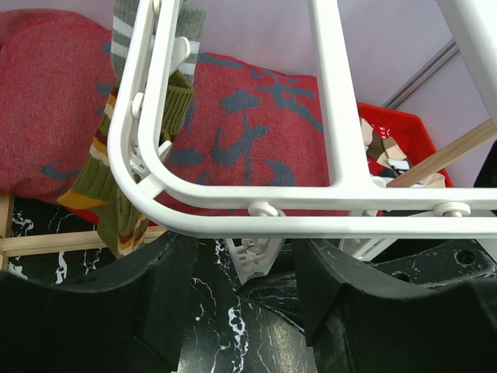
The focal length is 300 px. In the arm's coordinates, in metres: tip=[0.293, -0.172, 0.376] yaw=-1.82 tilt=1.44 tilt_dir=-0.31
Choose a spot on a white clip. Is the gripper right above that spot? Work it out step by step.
White clip: at (252, 258)
Going straight down, the gripper lands at: (245, 228)
Offset right in the picture ≈ 0.010 m
Offset up in the picture ≈ -0.010 m
Picture right, in the arm's axes = (cos(yaw), sin(yaw)) = (cos(-1.82), sin(-1.82)) = (-0.247, -0.969)
Picture up, in the arm's axes = (-sin(yaw), cos(yaw)) = (0.969, -0.247)
Move = offset right · picture right + offset up · picture up = 0.010 · (-0.247, -0.969) + (-0.010) · (0.969, -0.247) = (-0.012, -0.007) m
Target = tip + move = (0.293, -0.172) + (-0.012, -0.007) = (0.281, -0.179) m
Distance to move = √((-0.012)² + (-0.007)²) = 0.014 m
Lined up (within 0.02 m)? 0.014 < 0.02, so yes
